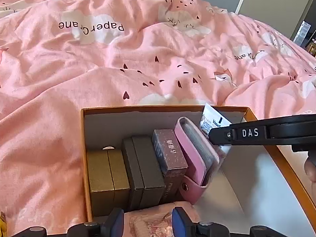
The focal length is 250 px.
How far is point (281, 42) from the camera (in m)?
0.929
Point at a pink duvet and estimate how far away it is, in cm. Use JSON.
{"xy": [49, 72], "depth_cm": 39.2}
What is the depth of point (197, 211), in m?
0.315
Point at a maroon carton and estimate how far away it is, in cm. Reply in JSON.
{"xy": [170, 152], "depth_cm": 26.0}
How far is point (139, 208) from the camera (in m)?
0.273
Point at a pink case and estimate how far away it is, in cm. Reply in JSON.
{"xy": [196, 155], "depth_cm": 25.3}
